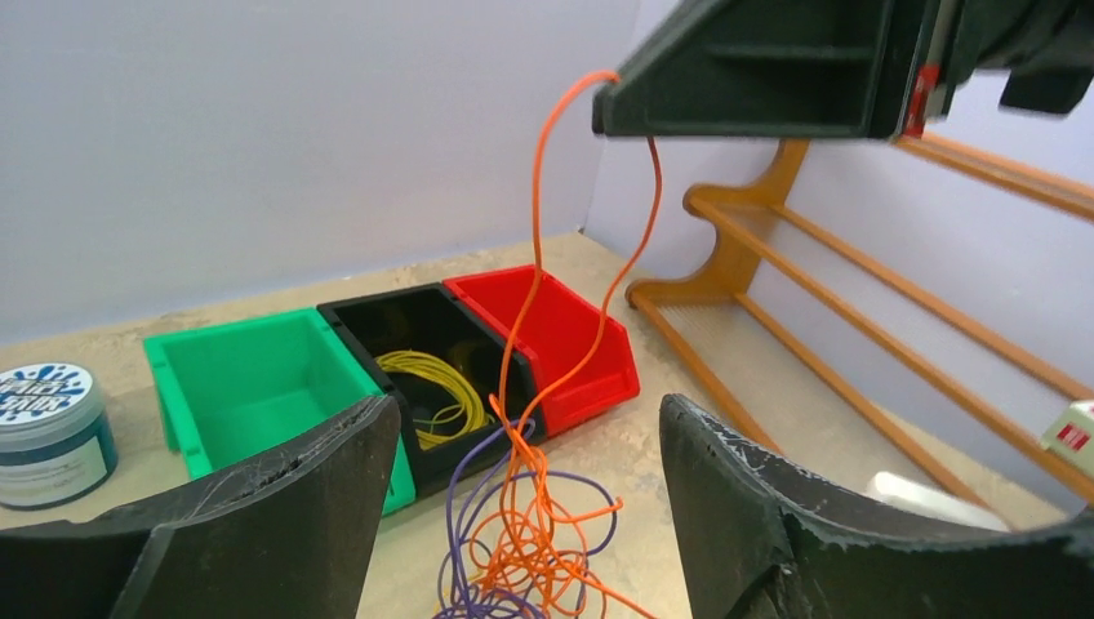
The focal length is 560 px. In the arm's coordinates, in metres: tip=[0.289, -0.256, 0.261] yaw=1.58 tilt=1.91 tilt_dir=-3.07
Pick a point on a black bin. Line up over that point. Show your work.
Black bin: pixel (376, 308)
Where the gripper would land: below the image
Gap right in the image ≈ -0.122 m
Gap up in the image ≈ 0.319 m
Image right, in the arm's axes = (cos(yaw), sin(yaw)) = (cos(1.58), sin(1.58)) = (-0.009, 1.000)
Image up, in the arm's axes = (-sin(yaw), cos(yaw)) = (-1.000, -0.009)
Move = gap right · image right + gap up · image up = -0.122 · (-0.009, 1.000) + 0.319 · (-1.000, -0.009) = (-0.318, -0.125) m
Target = tip + move = (0.289, -0.256) + (-0.318, -0.125) = (-0.029, -0.381) m
Distance to move = √((-0.318)² + (-0.125)²) = 0.342 m
Lined up before the move (within 0.02 m)? 0.342 ≥ 0.02, so no
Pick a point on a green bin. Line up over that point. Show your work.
Green bin: pixel (234, 338)
Where the gripper would land: below the image
Gap right in the image ≈ -0.208 m
Gap up in the image ≈ 0.242 m
Image right, in the arm's axes = (cos(yaw), sin(yaw)) = (cos(1.58), sin(1.58)) = (-0.009, 1.000)
Image up, in the arm's axes = (-sin(yaw), cos(yaw)) = (-1.000, -0.009)
Move = gap right · image right + gap up · image up = -0.208 · (-0.009, 1.000) + 0.242 · (-1.000, -0.009) = (-0.240, -0.210) m
Target = tip + move = (0.289, -0.256) + (-0.240, -0.210) = (0.049, -0.466) m
Distance to move = √((-0.240)² + (-0.210)²) = 0.319 m
Lined up before the move (within 0.02 m)? 0.319 ≥ 0.02, so no
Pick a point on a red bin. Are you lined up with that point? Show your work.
Red bin: pixel (569, 350)
Where the gripper would land: below the image
Gap right in the image ≈ 0.063 m
Gap up in the image ≈ 0.376 m
Image right, in the arm's axes = (cos(yaw), sin(yaw)) = (cos(1.58), sin(1.58)) = (-0.009, 1.000)
Image up, in the arm's axes = (-sin(yaw), cos(yaw)) = (-1.000, -0.009)
Move = gap right · image right + gap up · image up = 0.063 · (-0.009, 1.000) + 0.376 · (-1.000, -0.009) = (-0.377, 0.060) m
Target = tip + move = (0.289, -0.256) + (-0.377, 0.060) = (-0.088, -0.196) m
Distance to move = √((-0.377)² + 0.060²) = 0.382 m
Lined up (within 0.02 m)? 0.382 ≥ 0.02, so no
